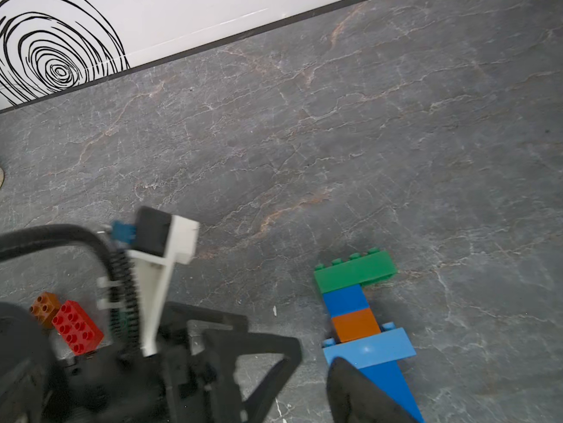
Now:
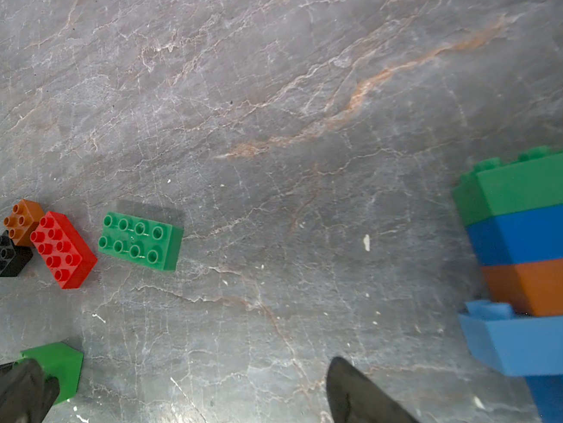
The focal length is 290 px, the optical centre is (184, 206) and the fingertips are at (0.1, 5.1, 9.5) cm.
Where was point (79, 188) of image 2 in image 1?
[88, 281]
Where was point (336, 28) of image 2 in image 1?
[250, 185]
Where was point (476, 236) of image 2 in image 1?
[323, 303]
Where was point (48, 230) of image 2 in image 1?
[67, 314]
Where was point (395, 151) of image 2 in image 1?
[284, 257]
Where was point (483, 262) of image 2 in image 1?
[330, 318]
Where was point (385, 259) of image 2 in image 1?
[284, 320]
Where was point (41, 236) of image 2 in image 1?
[61, 319]
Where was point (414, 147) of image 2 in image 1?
[293, 255]
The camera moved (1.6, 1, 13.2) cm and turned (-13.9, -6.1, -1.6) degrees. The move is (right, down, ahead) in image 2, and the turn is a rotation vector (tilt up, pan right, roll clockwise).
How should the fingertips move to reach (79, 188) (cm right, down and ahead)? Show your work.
Match in image 1: (88, 281)
Lens distortion: small
Without the rotation = (88, 281) rotated by (13.9, 6.1, 1.6) degrees = (123, 206)
Disparity in x = 123 − 79 = 44 px
Pixels from centre = 123 − 184 = -61 px
Depth = (focal length × move right − pixels from centre × move ahead) ÷ disparity = (290 × 1.6 − (-61) × 13.2) ÷ 44 = (464 − (-805.2)) ÷ 44 = 1269.2 ÷ 44 = 28.8 cm
Right of the camera = (x − centre x) × depth ÷ focal length = (79 − 184) × 28.8 ÷ 290 = -10.4 cm
Down from the camera = (y − centre y) × depth ÷ focal length = (188 − 206) × 28.8 ÷ 290 = -1.8 cm
Offset = (right, down, depth) − fingertips = (-10.4, -1.8, 28.8) − (0.1, 5.1, 9.5) = (-10.5, -6.9, 19.3) cm
Between the fingers? no
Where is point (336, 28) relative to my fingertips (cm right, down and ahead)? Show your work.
Match in image 1: (250, 185)
Lens distortion: small, but non-square pixels can throw off triangulation
Depth ≈ 20.3 cm
Right of the camera ≈ 10.7 cm
Down from the camera ≈ -11.6 cm
Offset = (right, down, depth) − fingertips = (10.7, -11.6, 20.3) − (0.1, 5.1, 9.5) = (10.6, -16.7, 10.8) cm
Between the fingers? no
